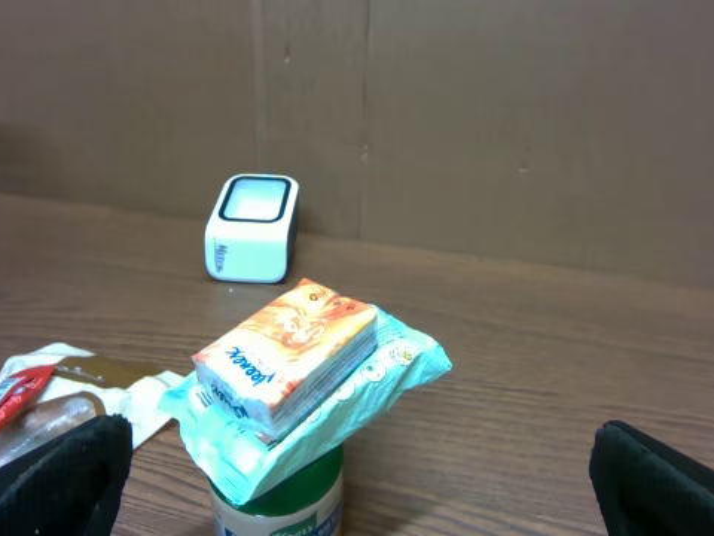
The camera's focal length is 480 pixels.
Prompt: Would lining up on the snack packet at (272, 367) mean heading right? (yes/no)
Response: No.

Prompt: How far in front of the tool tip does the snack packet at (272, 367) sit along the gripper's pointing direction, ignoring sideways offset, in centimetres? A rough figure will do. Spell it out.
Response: Ten centimetres.

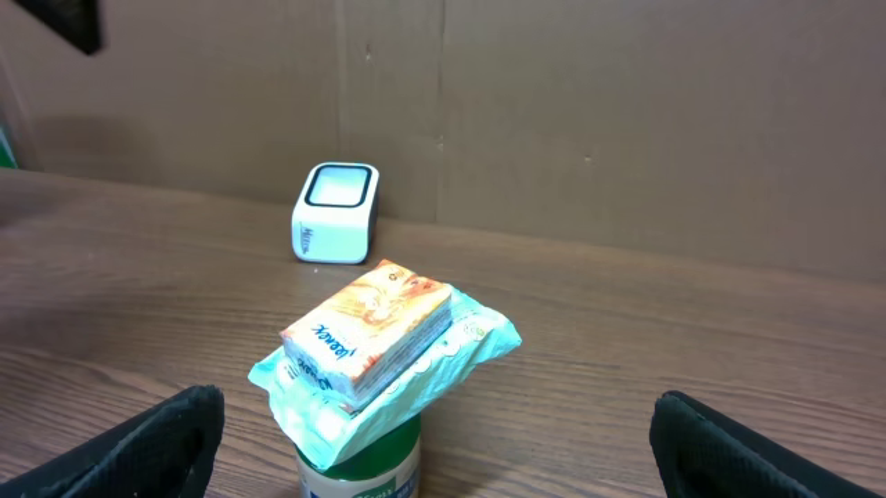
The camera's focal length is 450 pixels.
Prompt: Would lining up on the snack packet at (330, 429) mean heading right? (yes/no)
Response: No.

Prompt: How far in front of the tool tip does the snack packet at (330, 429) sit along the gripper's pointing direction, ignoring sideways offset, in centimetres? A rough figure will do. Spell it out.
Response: Seven centimetres.

